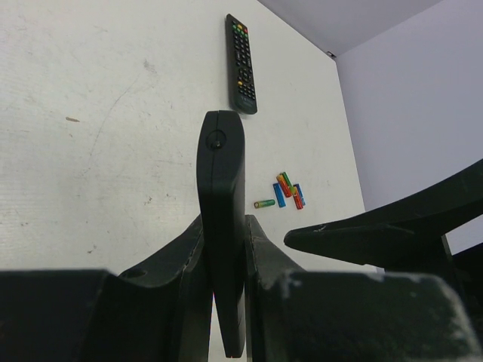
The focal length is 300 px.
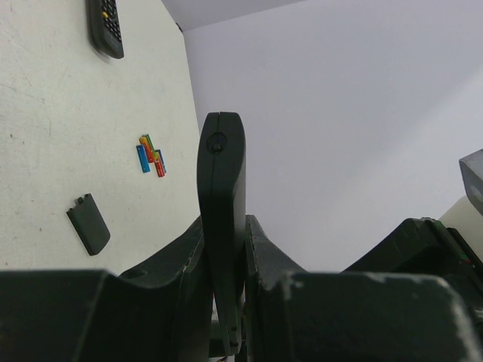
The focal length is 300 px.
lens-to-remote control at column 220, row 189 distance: 0.07 m.
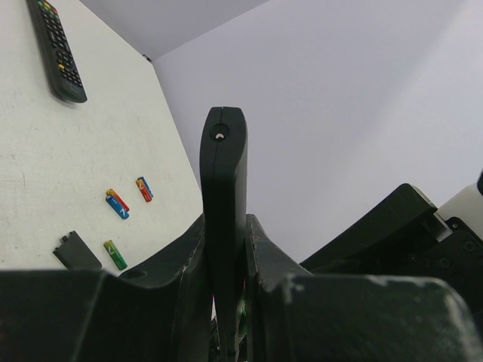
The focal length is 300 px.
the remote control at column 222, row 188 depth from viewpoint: 0.08 m.
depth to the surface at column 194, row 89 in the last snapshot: 0.89 m.
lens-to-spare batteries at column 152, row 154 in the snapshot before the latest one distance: 0.48 m.
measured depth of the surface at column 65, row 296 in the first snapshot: 0.03 m.
